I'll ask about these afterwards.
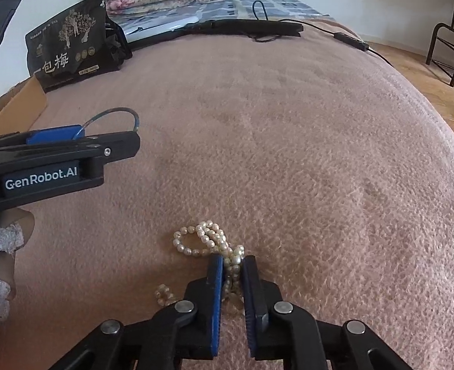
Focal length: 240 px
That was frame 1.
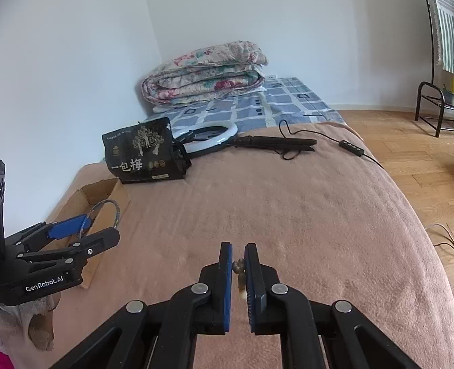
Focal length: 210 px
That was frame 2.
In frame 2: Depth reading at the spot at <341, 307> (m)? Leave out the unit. 0.058
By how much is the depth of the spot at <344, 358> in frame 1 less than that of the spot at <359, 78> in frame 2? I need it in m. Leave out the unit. 1.276
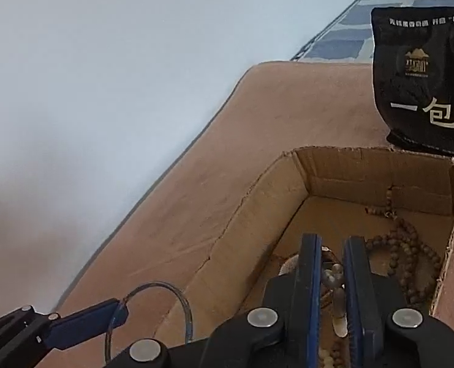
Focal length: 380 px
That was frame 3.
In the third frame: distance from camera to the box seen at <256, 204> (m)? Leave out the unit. 0.336
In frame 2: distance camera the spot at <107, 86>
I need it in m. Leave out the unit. 0.865
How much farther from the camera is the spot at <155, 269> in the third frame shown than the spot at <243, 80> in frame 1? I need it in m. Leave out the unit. 0.161
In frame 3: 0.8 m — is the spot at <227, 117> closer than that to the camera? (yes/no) yes
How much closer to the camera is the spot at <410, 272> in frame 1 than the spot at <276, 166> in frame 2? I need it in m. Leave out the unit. 0.353
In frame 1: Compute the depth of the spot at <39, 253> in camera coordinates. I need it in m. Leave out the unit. 0.138
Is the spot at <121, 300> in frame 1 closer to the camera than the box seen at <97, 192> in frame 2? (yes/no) yes
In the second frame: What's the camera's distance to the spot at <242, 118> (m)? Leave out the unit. 0.788
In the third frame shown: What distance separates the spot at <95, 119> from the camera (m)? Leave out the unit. 0.465
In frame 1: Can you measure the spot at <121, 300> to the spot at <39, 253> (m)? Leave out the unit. 0.092
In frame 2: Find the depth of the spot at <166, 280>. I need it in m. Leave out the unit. 0.279
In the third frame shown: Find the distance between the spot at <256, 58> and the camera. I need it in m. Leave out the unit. 0.640
